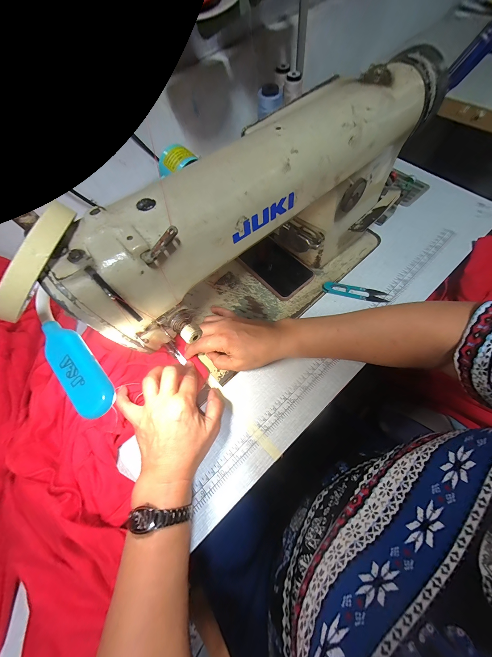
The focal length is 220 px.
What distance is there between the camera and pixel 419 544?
0.18m

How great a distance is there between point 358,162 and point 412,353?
222 mm

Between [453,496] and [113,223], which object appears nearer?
[113,223]

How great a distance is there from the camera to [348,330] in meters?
0.27

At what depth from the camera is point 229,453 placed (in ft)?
0.94

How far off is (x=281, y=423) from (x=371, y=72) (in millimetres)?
408

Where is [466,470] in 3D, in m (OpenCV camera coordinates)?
(0.183, 0.118, 0.185)

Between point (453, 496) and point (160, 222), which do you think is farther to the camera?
point (453, 496)

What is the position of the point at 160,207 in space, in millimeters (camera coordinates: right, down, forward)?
(-63, -89, 164)

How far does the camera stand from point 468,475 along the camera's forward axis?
0.601 ft

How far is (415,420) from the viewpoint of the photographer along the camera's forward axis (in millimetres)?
476

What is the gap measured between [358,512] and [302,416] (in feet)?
0.35

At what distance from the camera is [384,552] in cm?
18.3

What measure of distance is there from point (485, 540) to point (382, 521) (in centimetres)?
6.7

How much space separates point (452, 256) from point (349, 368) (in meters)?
0.28

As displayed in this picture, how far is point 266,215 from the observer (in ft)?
0.68

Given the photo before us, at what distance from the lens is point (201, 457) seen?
0.26m

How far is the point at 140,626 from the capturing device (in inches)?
6.95

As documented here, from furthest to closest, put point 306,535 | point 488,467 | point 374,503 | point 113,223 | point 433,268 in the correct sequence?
point 433,268
point 306,535
point 374,503
point 488,467
point 113,223

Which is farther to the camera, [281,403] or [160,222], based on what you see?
[281,403]

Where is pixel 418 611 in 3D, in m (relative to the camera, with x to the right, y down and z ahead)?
(0.117, 0.191, 0.151)

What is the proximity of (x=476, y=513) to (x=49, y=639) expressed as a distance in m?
0.39

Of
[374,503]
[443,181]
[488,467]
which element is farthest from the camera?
[443,181]
